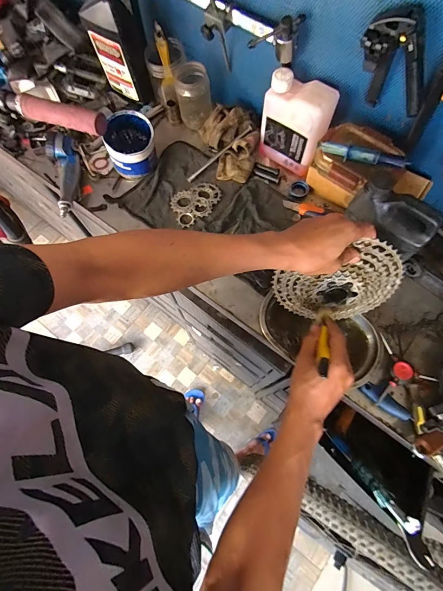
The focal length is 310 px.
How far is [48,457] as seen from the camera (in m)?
0.23

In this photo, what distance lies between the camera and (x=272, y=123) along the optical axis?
0.62m

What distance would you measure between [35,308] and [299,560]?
138.0cm

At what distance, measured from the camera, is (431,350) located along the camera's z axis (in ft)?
1.83

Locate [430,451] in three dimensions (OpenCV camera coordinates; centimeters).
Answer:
(30.8, 23.1, 46.3)

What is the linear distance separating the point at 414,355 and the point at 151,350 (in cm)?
109.7

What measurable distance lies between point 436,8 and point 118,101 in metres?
0.65

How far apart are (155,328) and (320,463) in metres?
0.88

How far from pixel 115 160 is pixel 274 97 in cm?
33.4

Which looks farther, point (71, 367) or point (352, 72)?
point (352, 72)

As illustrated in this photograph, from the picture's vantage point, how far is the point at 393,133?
554mm

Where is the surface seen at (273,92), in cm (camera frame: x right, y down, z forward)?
(9.4, -36.6, 56.6)

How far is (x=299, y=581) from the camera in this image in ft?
3.71

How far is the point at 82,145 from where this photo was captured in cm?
71.7

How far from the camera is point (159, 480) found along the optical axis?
34.6 centimetres

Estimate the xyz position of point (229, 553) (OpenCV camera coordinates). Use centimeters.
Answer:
(0.9, 29.2, 35.5)

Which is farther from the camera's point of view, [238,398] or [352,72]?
[238,398]

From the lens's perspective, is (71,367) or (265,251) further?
(265,251)

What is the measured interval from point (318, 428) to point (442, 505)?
0.89m

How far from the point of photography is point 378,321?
587mm

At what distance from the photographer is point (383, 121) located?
0.55 m

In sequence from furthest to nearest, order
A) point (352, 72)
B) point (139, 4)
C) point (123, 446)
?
point (139, 4)
point (352, 72)
point (123, 446)

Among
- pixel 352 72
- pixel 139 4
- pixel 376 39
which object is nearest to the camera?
pixel 376 39
